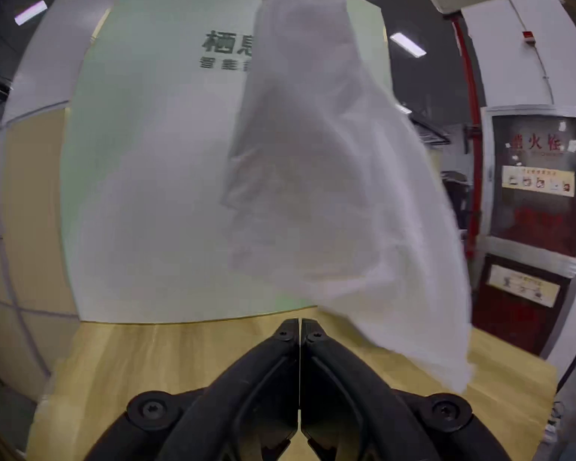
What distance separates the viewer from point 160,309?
1.713 ft

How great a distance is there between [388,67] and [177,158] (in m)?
0.870

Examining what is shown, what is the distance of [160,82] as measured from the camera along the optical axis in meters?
0.418

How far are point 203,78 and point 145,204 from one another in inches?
14.65

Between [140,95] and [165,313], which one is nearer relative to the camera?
[140,95]

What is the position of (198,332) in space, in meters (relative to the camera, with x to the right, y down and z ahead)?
(-0.248, 0.278, 0.510)

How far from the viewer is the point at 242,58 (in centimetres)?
48.2

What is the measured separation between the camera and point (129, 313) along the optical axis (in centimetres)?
48.6

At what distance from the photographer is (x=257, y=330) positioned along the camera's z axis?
1.800 feet

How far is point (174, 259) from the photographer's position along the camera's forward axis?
519 millimetres

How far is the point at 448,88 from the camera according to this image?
3.094 m

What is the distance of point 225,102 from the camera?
1.628 ft

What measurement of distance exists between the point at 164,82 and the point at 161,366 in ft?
2.314

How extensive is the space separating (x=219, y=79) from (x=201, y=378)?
0.737 m

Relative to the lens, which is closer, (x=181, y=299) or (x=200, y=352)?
(x=200, y=352)

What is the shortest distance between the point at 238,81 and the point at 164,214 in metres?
0.416

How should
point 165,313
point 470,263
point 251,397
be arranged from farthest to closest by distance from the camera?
point 470,263
point 165,313
point 251,397

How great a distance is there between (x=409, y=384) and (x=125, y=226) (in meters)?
0.779

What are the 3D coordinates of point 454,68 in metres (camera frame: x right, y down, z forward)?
(3.484, -3.462, 2.664)

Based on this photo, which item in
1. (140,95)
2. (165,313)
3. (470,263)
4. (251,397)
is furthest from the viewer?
(470,263)

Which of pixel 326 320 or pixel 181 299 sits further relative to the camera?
pixel 326 320

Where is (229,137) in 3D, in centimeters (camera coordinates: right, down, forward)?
(-15.8, -24.6, 52.0)

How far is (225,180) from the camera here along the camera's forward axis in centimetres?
53.6
